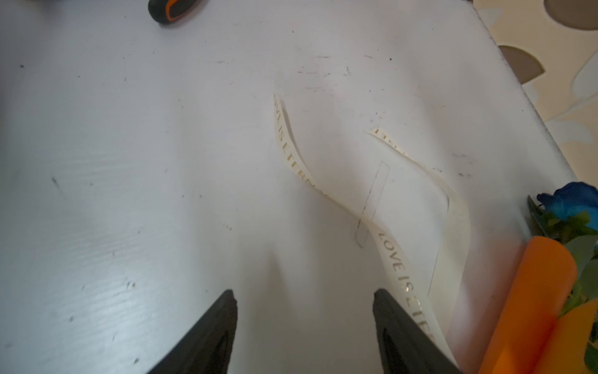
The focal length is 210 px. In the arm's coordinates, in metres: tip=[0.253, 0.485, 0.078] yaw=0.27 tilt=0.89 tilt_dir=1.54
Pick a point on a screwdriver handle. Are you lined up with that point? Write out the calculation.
Screwdriver handle: pixel (167, 14)
Going straight down, the gripper lands at: (272, 288)
Gap right in the image ~ -0.107 m
Gap up in the image ~ 0.210 m
Image right, in the arm's axes = (cos(yaw), sin(yaw)) = (cos(0.27), sin(0.27)) = (0.964, 0.267)
Image up, in the arm's axes = (-sin(yaw), cos(yaw)) = (-0.267, 0.964)
Move = gap right * image right + gap up * image up = -0.107 * (0.964, 0.267) + 0.210 * (-0.267, 0.964) = (-0.159, 0.174) m
Target = tip + move = (0.253, 0.485) + (-0.159, 0.174) = (0.094, 0.659) m
Distance to move = sqrt((-0.159)**2 + 0.174**2) = 0.236 m
Lined up (within 0.02 m)? 0.236 >= 0.02, so no
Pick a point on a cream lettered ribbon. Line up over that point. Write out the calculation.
Cream lettered ribbon: pixel (445, 291)
Going straight down, the gripper lands at: (272, 288)
Gap right in the image ~ 0.163 m
Gap up in the image ~ -0.008 m
Image right, in the arm's axes = (cos(yaw), sin(yaw)) = (cos(0.27), sin(0.27)) = (0.964, 0.267)
Image up, in the arm's axes = (-sin(yaw), cos(yaw)) = (-0.267, 0.964)
Move = gap right * image right + gap up * image up = 0.163 * (0.964, 0.267) + (-0.008) * (-0.267, 0.964) = (0.159, 0.036) m
Target = tip + move = (0.253, 0.485) + (0.159, 0.036) = (0.412, 0.521) m
Distance to move = sqrt(0.159**2 + 0.036**2) = 0.163 m
Lined up to begin with (within 0.02 m)? 0.163 >= 0.02, so no
